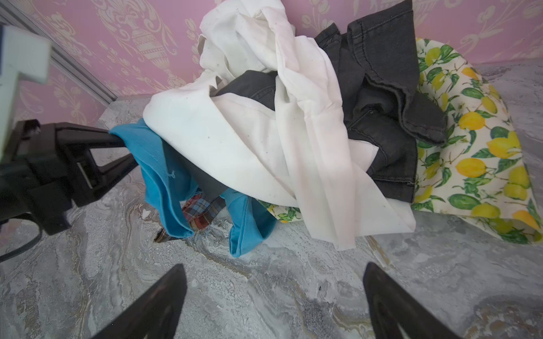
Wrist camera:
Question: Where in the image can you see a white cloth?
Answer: [250, 137]

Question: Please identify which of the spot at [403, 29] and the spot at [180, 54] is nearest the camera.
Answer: The spot at [403, 29] is closer.

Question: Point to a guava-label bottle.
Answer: I can't tell, because I don't see any guava-label bottle.

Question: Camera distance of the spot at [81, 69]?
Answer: It's roughly 59.3 centimeters from the lens.

